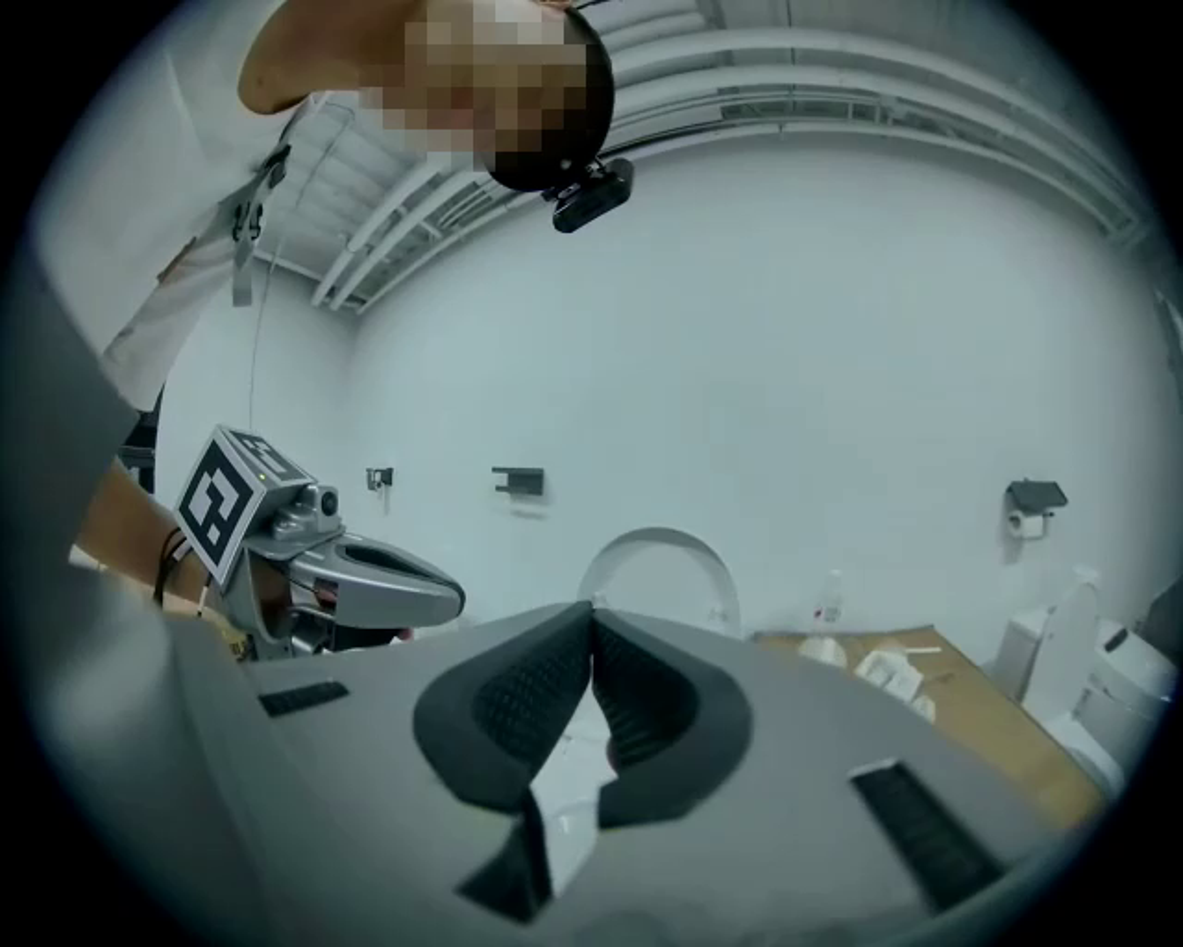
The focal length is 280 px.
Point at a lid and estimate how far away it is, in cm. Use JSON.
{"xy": [662, 566], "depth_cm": 56.0}
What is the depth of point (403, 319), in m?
1.56
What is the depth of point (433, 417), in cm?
128.4
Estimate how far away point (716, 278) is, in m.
0.74
